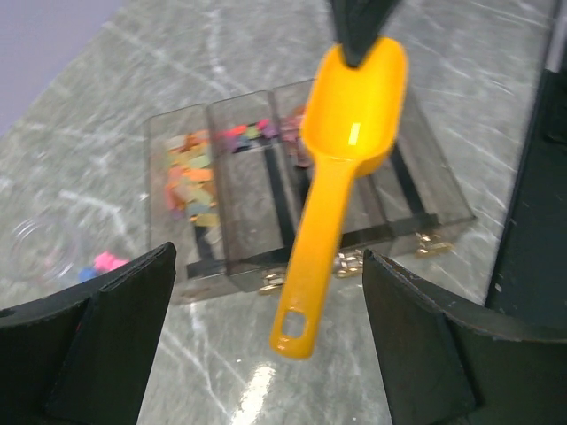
Prompt: Camera distance of the spot at (305,19)? Answer in cm. Just the number.
Response: 56.2

Prompt: How far does the camera sit from the spot at (78,354)? Answer in cm. Just the number.
Response: 8.0

Prompt: From where this photo was taken, how far away is the spot at (120,142)? Answer in cm. Just the number.
Response: 49.8

Prompt: How far is the spot at (471,317) from me, looking through this camera? Answer in cm. Just the number.
Response: 8.1

Prompt: Can you estimate how far the spot at (471,317) is from the spot at (120,142)? Answer in cm. Just the number.
Response: 51.7

